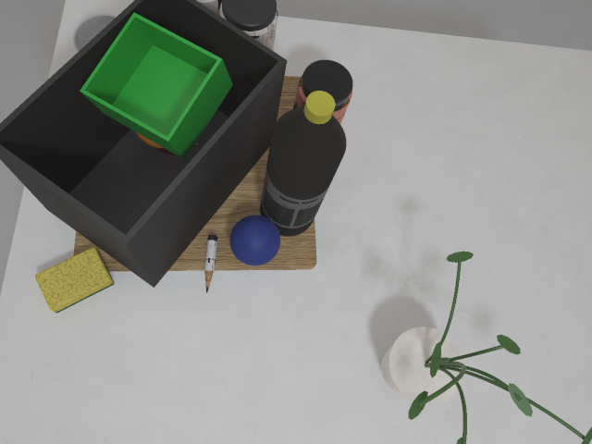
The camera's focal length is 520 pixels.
<question>distance from camera to the bottle at (302, 164)?</question>
<answer>Estimated at 578 mm.</answer>
<question>For this image, determine the depth of the sponge at (74, 279).</question>
<answer>Depth: 717 mm.</answer>
<question>Tell me the distance from the viewpoint to the ball at (254, 240).</question>
<answer>It's roughly 720 mm from the lens.</answer>
<question>Would you say pixel (8, 124) is behind the marker at (210, 259), depth-wise, from the camera's view? Reply YES or NO.</question>
<answer>NO.</answer>
<question>how far apart the ball at (254, 240) and the sponge at (74, 279)</question>
<answer>roughly 256 mm</answer>
<question>Tell me if pixel (212, 78) is farther away than pixel (11, 181). Reply YES or NO.</question>
<answer>NO.</answer>
